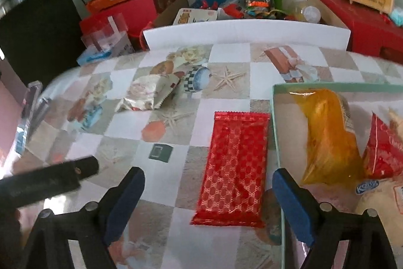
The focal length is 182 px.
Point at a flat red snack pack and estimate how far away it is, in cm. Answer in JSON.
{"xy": [234, 170], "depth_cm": 15.4}
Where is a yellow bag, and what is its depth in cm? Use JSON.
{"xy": [329, 138], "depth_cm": 12.1}
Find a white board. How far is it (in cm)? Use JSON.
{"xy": [245, 32], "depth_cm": 28.8}
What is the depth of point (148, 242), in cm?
13.2
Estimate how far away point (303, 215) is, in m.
0.064
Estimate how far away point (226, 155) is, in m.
0.166
